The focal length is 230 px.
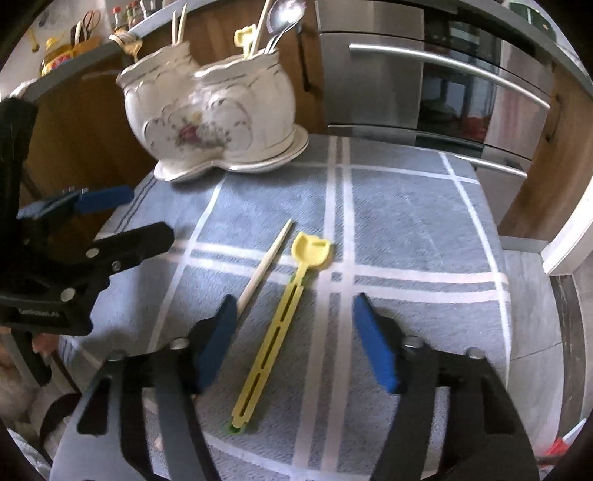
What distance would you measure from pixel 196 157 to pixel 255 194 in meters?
0.078

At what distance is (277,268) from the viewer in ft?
0.508

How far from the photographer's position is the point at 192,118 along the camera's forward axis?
0.542ft

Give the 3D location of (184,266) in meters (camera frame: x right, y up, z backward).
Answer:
(-0.086, -0.019, -0.166)

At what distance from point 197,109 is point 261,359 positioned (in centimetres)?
19.4

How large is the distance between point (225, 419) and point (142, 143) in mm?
251

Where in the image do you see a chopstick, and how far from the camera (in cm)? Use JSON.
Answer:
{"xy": [265, 265], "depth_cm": 15.4}

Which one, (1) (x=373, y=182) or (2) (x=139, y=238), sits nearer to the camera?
(2) (x=139, y=238)

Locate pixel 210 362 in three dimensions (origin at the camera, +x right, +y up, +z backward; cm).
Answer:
(-3.2, -4.5, -7.4)

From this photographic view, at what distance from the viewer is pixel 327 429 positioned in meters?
0.088

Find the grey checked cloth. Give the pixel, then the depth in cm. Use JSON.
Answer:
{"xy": [408, 222], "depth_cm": 16.2}

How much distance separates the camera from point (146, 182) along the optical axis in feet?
0.859

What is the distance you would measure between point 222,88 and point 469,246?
8.88 inches

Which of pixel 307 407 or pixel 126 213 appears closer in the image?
pixel 307 407

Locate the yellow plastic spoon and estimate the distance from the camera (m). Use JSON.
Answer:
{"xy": [282, 318], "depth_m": 0.127}

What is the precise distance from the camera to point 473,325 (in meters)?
0.105

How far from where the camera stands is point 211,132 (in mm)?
172

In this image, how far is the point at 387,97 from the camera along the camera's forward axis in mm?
367

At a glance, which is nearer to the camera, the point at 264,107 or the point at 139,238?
the point at 139,238

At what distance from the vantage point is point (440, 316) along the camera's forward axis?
0.115m
